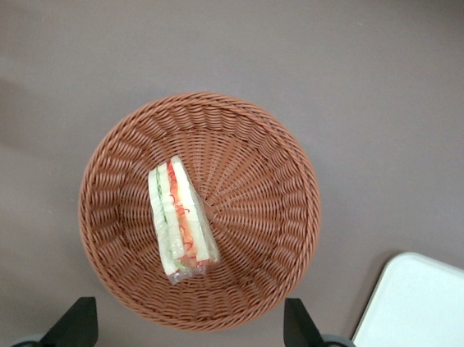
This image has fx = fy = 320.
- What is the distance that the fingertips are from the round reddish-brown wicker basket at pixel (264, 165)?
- Approximately 28.4 cm.
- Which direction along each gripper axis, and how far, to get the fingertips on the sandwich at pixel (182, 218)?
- 2.3 cm left; 0.4 cm up; 18.0 cm forward.
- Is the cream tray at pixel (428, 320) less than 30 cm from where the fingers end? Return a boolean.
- False
